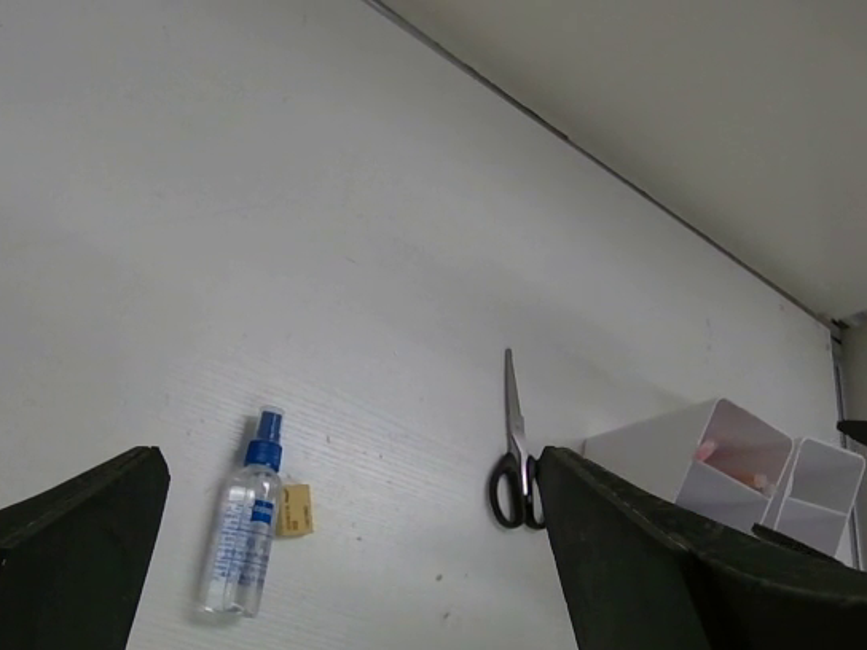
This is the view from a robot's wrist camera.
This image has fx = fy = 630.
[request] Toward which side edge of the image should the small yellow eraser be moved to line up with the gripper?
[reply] right
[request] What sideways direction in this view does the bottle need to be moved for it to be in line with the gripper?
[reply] right
